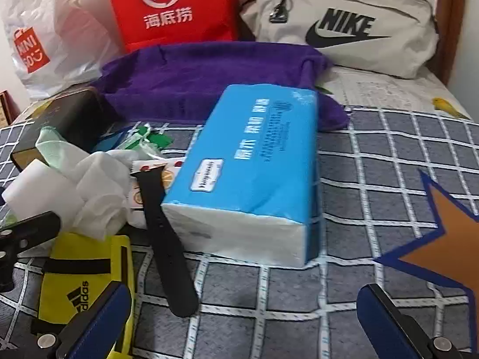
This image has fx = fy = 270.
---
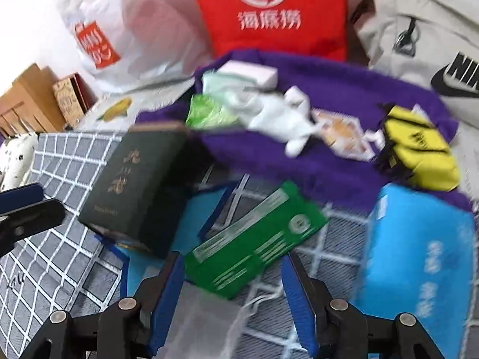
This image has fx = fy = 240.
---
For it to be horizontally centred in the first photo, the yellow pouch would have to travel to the right.
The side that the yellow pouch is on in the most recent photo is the right.
